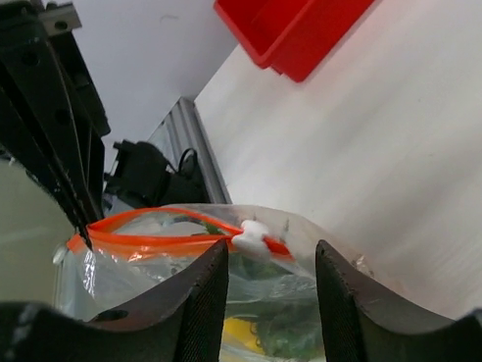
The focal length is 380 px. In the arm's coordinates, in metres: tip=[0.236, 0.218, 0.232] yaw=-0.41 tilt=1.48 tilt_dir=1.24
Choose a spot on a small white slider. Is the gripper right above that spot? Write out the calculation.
Small white slider: pixel (252, 236)
Spot straight below the gripper: (278, 250)
Error right in the image ~ -0.008 m
Error up in the image ~ 0.005 m
Image right, in the arm's axes = (cos(yaw), sin(yaw)) = (cos(-0.41), sin(-0.41)) = (0.917, -0.399)
Image up, in the arm's axes = (-sin(yaw), cos(yaw)) = (0.399, 0.917)
Move = error right * image right + error up * image up = -0.008 * (0.917, -0.399) + 0.005 * (0.399, 0.917) = (-0.005, 0.008) m
New position = tip + move = (0.236, 0.218) + (-0.005, 0.008) = (0.231, 0.226) m
Distance to move = sqrt((-0.005)**2 + 0.008**2) = 0.009 m
Lined up (within 0.02 m)? 0.009 < 0.02, so yes
